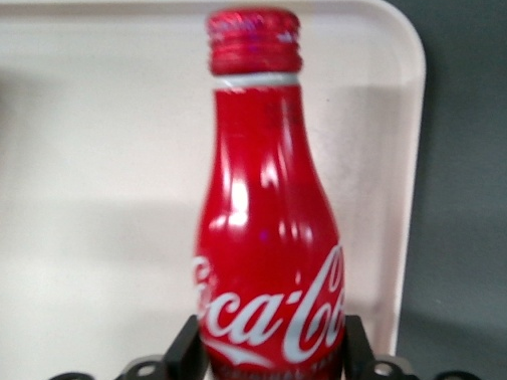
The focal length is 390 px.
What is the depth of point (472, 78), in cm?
17.9
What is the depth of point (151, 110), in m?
0.210
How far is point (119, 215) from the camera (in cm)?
21.7
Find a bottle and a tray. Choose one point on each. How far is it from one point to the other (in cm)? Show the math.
Bottle: at (267, 260), depth ≈ 10.9 cm
Tray: at (91, 107), depth ≈ 21.8 cm
Gap across the image ≈ 12.8 cm
Depth gap = 21.8 − 10.9 = 10.9 cm
Total distance = √(gap across the image² + depth gap²) = √(12.8² + 10.9²) = 16.8 cm
